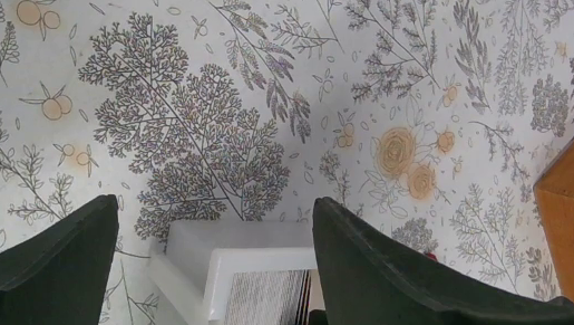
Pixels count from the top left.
range to the point at column 65, row 116 = 23.1 centimetres.
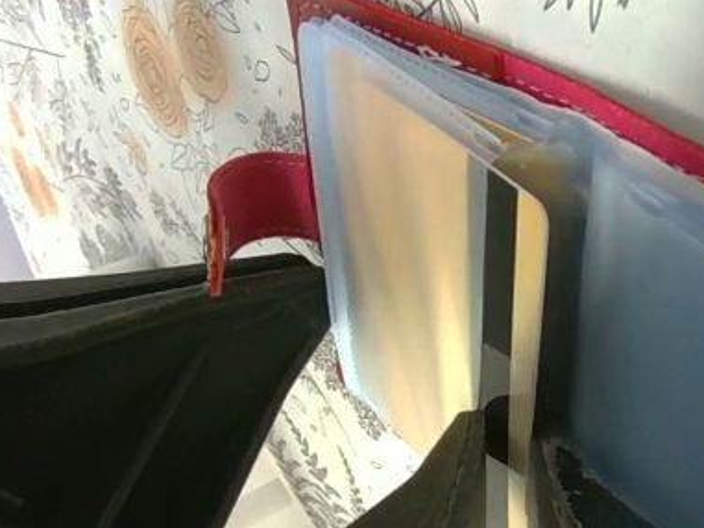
range to the point at column 300, row 2 = 16.7 centimetres.
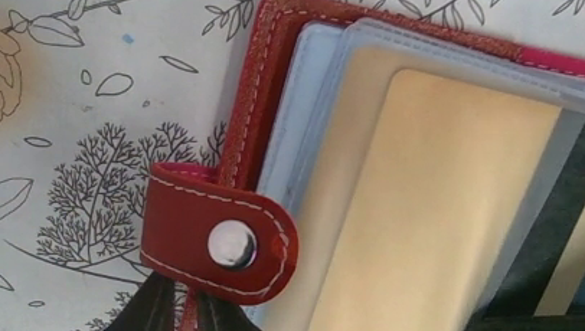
range to the point at column 445, row 131 = 13.8 centimetres.
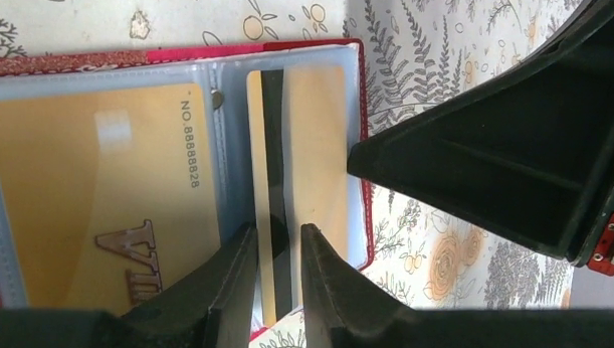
range to the point at column 275, row 266 = 14.8 centimetres.
